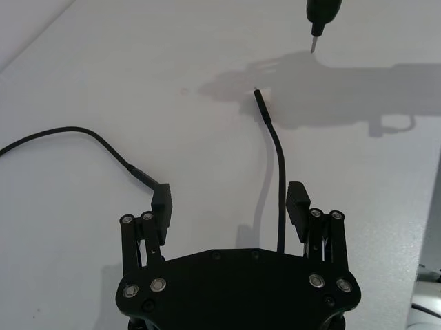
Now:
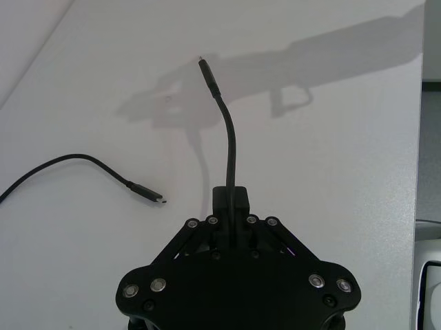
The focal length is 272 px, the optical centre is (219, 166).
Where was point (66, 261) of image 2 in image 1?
[50, 237]
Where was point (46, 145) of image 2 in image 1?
[48, 112]
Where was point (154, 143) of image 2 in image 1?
[162, 130]
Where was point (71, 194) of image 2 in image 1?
[66, 167]
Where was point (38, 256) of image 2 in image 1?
[20, 226]
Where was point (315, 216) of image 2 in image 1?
hidden
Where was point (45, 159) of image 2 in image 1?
[45, 126]
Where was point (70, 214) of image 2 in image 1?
[62, 188]
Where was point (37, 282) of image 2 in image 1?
[15, 254]
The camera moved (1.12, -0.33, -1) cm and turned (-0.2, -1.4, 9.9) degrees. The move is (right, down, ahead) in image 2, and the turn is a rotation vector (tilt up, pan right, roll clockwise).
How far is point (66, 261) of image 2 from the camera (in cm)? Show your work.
Match in image 1: (50, 237)
Lens distortion: small
With the camera's turn undone = (50, 237) rotated by (0.2, 1.4, -9.9) degrees = (74, 262)
Shift in x = 74 − 66 = 8 px, too small to triangulate
Depth by eye ≈ 21.8 cm
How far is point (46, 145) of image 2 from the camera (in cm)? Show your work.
Match in image 1: (48, 112)
Lens distortion: small
With the camera's turn undone = (48, 112) rotated by (0.2, 1.4, -9.9) degrees = (50, 141)
Shift in x = 50 − 46 = 4 px, too small to triangulate
Depth by eye ≈ 28.3 cm
